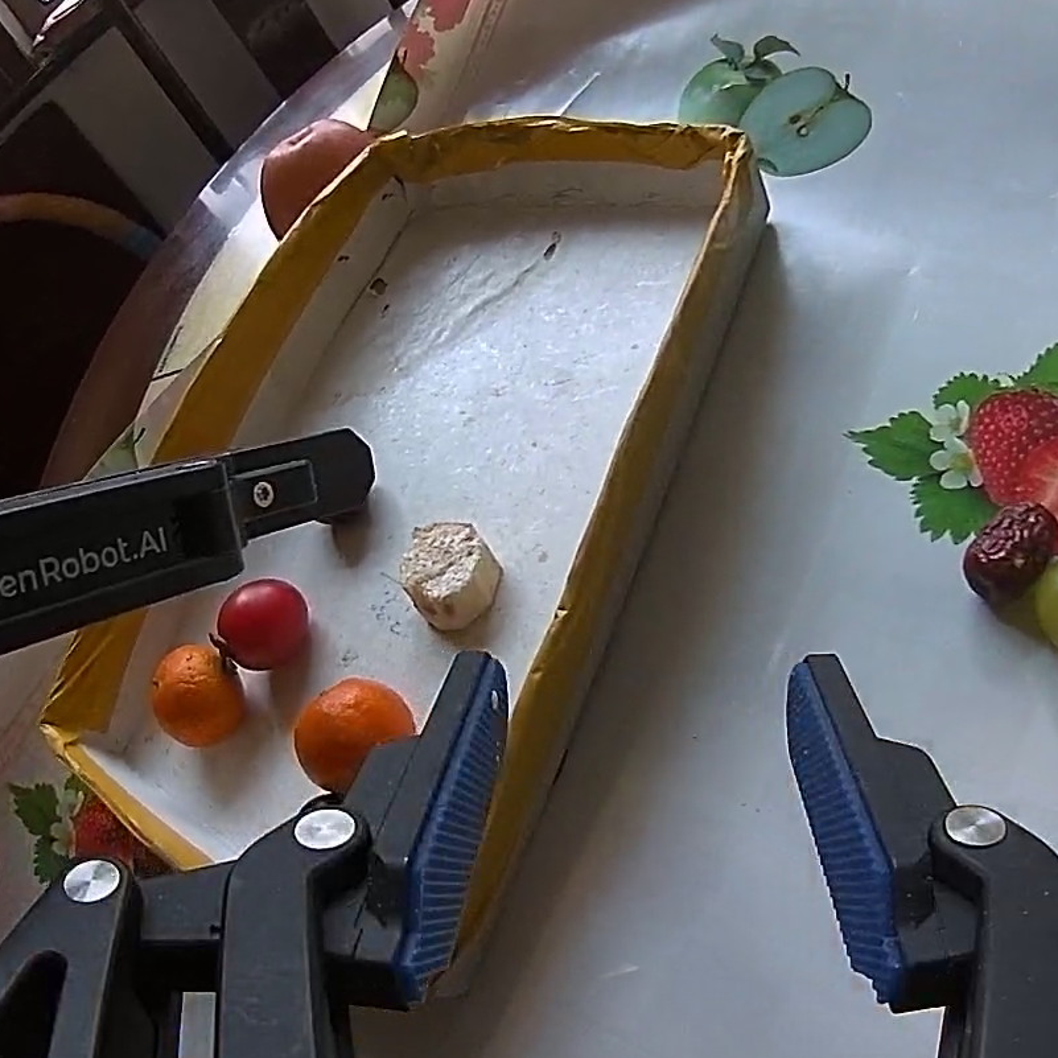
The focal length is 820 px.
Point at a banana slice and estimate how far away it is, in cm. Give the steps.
Position in the image: (455, 573)
Edges: (412, 602), (488, 544)
Apparent size = √((488 - 412)² + (602 - 544)²) = 96 px
Actual size ≈ 2.9 cm
Distance from the camera = focal length × actual size / apparent size = 820 × 2.9 / 96 = 24.8 cm
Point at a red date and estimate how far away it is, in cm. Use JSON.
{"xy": [1012, 550], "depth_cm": 19.0}
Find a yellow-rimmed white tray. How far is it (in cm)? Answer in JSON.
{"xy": [646, 402], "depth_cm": 21.8}
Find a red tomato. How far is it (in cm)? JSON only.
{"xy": [263, 622], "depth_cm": 24.4}
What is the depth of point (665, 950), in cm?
17.7
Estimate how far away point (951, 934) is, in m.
0.066
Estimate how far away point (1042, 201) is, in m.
0.259
